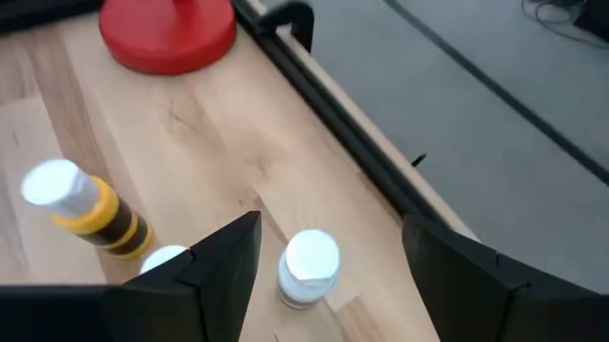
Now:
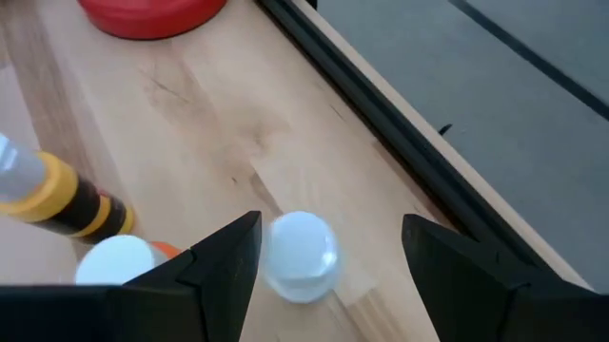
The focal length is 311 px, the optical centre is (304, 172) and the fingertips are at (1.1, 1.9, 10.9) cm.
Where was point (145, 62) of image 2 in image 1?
[162, 96]
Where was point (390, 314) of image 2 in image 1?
[372, 319]
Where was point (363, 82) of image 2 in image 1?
[350, 120]
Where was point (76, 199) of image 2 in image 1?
[116, 217]
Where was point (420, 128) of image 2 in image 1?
[396, 162]
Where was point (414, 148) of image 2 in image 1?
[391, 179]
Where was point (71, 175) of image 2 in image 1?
[114, 196]
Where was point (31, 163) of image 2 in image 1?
[90, 187]
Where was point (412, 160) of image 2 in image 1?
[390, 188]
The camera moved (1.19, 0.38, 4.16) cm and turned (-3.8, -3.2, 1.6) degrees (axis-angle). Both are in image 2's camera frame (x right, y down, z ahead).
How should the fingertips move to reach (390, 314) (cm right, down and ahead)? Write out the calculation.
Match in image 1: (372, 319)
Lens distortion: small
With the camera's turn undone = (372, 319) rotated by (3.8, 3.2, -1.6) degrees = (392, 294)
Shift in y = 294 - 314 = -20 px
Pixels from centre = 294 - 172 = 122 px
Depth = (focal length * move down - pixels from centre * move ahead) / shift = (311 * 0.38 - 122 * 4.16) / (-20) = (118.18 - 507.52) / (-20) = -389.34 / (-20) = 19.5 cm
Right of the camera = (x - centre x) * depth / focal length = (390 - 304) * 19.5 / 311 = 5.4 cm
Down from the camera = (y - centre y) * depth / focal length = (314 - 172) * 19.5 / 311 = 8.9 cm
From the fingertips = (right, down, depth) - fingertips = (5.4, 8.9, 19.5) - (1.1, 1.9, 10.9) = (4.3, 7.0, 8.6) cm
Between the fingers? no
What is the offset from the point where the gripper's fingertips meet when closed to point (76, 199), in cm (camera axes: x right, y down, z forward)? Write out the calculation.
Match in image 1: (116, 217)
Lens distortion: small
With the camera's turn undone = (116, 217) rotated by (3.8, 3.2, -1.6) degrees = (141, 200)
Shift in x = 141 - 76 = 65 px
Pixels from centre = 141 - 304 = -163 px
Depth = (focal length * move right - pixels from centre * move ahead) / shift = (311 * 1.19 - (-163) * 4.16) / 65 = (370.09 - (-678.08)) / 65 = 1048.17 / 65 = 16.1 cm
Right of the camera ~ -12.0 cm
Down from the camera ~ 1.4 cm
From the fingertips = (right, down, depth) - fingertips = (-12.0, 1.4, 16.1) - (1.1, 1.9, 10.9) = (-13.1, -0.5, 5.2) cm
Between the fingers? no
